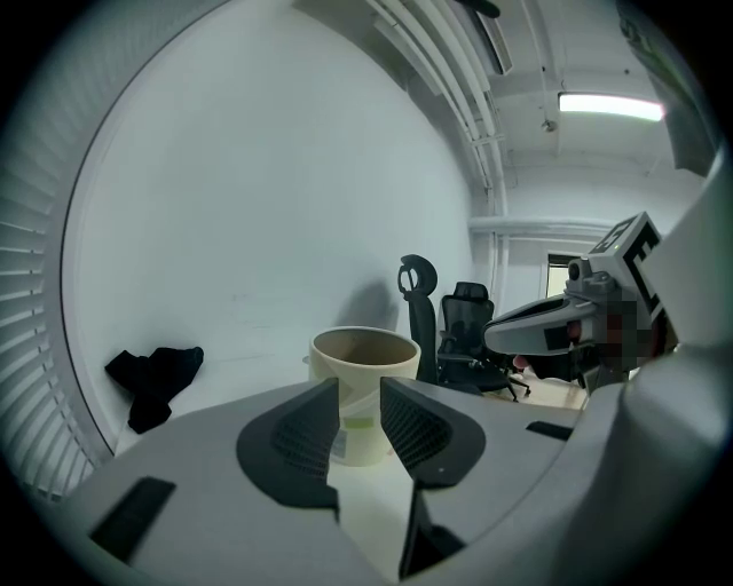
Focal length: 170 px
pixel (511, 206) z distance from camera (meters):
2.0
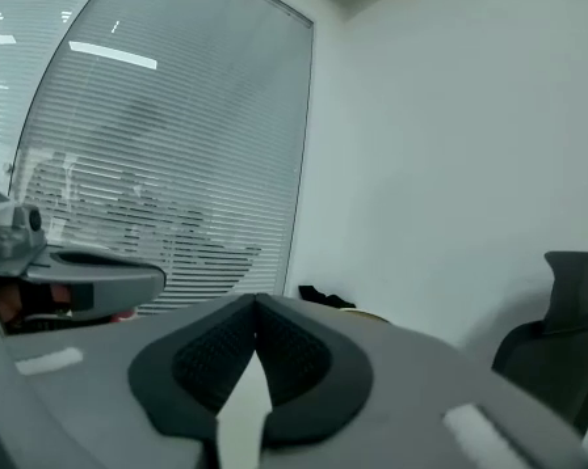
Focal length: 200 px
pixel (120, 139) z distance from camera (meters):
0.4
